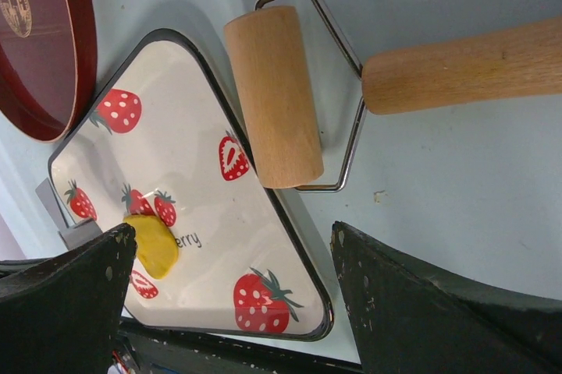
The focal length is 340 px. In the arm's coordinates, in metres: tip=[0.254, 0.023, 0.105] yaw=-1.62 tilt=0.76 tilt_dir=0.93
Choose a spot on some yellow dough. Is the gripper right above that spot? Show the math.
Yellow dough: pixel (156, 241)
Going straight down, the gripper lands at: (293, 183)
Error right in the picture ≈ -0.172 m
Error up in the picture ≈ -0.139 m
Picture right, in the arm's axes = (cos(yaw), sin(yaw)) = (cos(-1.62), sin(-1.62)) = (-0.049, -0.999)
Picture up, in the arm's axes = (-sin(yaw), cos(yaw)) = (0.999, -0.049)
Move = error right × picture right + error up × picture up = -0.172 × (-0.049, -0.999) + (-0.139) × (0.999, -0.049) = (-0.130, 0.179) m
New position = tip + move = (0.254, 0.023) + (-0.130, 0.179) = (0.124, 0.202) m
Distance to move = √((-0.130)² + 0.179²) = 0.221 m
Lined up (within 0.02 m)? 0.221 ≥ 0.02, so no
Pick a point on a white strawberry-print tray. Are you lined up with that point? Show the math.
White strawberry-print tray: pixel (151, 159)
Going straight down, the gripper lands at: (293, 183)
Error right in the picture ≈ -0.168 m
Error up in the picture ≈ -0.041 m (measured in the arm's xy plane; from this camera angle, the point appears above the landing spot)
Picture right, in the arm's axes = (cos(yaw), sin(yaw)) = (cos(-1.62), sin(-1.62)) = (-0.049, -0.999)
Picture up, in the arm's axes = (-sin(yaw), cos(yaw)) = (0.999, -0.049)
Move = error right × picture right + error up × picture up = -0.168 × (-0.049, -0.999) + (-0.041) × (0.999, -0.049) = (-0.033, 0.170) m
New position = tip + move = (0.254, 0.023) + (-0.033, 0.170) = (0.221, 0.193) m
Distance to move = √((-0.033)² + 0.170²) = 0.173 m
Lined up (within 0.02 m)? 0.173 ≥ 0.02, so no
